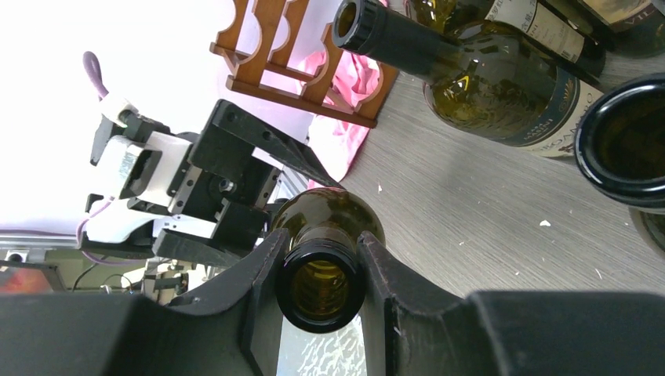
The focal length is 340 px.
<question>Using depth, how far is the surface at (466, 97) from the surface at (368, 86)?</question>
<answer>432mm</answer>
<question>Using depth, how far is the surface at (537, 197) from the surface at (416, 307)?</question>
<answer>368mm</answer>
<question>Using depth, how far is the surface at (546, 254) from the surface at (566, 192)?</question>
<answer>67mm</answer>
